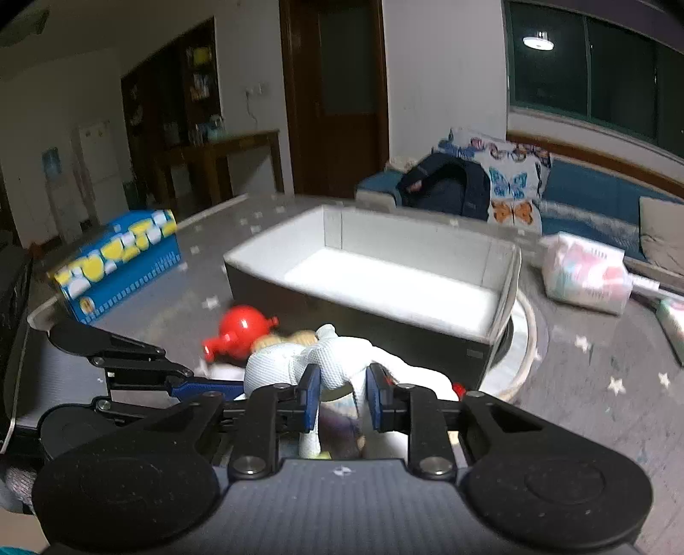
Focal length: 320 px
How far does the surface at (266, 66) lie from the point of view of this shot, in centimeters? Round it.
Looks like 209 centimeters.
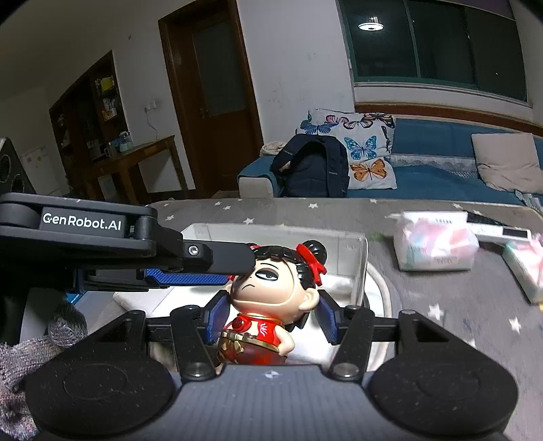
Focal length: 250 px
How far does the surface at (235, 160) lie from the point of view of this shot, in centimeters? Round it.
Looks like 250 centimeters.
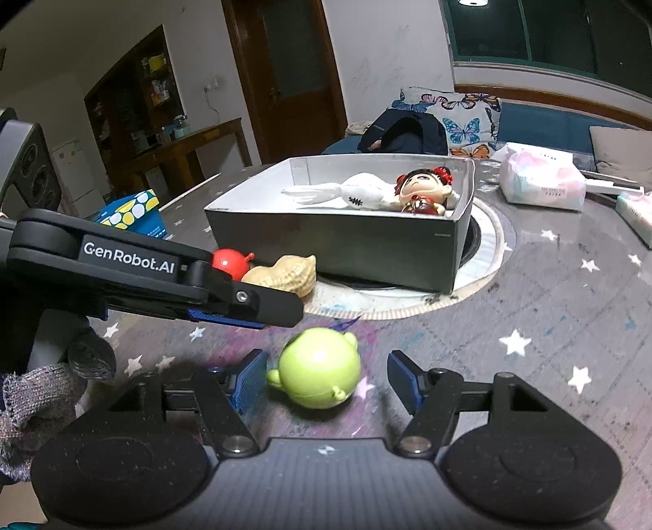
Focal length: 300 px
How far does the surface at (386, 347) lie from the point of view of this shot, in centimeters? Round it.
Looks like 21 centimeters.
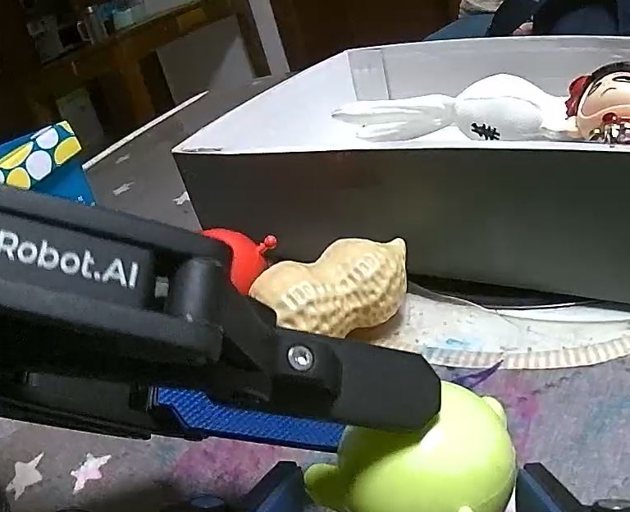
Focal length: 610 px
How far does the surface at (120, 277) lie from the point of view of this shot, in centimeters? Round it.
Looks like 9 centimeters.
